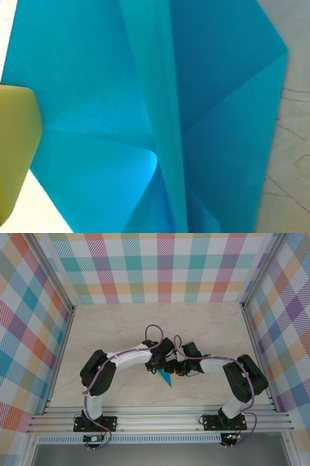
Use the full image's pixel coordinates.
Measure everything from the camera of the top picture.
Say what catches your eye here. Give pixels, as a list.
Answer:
- creased paper [149,92]

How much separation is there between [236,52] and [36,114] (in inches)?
2.45

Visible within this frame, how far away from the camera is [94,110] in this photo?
0.117m

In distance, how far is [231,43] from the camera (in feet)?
0.305

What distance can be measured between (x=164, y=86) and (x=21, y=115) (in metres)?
0.042

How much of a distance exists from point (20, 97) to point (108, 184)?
0.044 meters

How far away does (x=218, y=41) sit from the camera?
3.71 inches

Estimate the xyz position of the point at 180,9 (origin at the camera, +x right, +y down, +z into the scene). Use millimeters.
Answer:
(7, -30, 97)

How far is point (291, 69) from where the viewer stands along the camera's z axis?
0.088m

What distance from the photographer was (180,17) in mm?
97

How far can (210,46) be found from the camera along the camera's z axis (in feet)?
0.313

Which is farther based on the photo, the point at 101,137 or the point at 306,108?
the point at 101,137

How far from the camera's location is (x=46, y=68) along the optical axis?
0.362 ft

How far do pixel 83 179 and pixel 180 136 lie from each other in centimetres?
4.0

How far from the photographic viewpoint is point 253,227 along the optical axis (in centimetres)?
10.0

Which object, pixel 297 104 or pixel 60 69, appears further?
pixel 60 69

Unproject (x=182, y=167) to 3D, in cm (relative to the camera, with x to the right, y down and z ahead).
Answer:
(0.8, 1.5, 10.2)
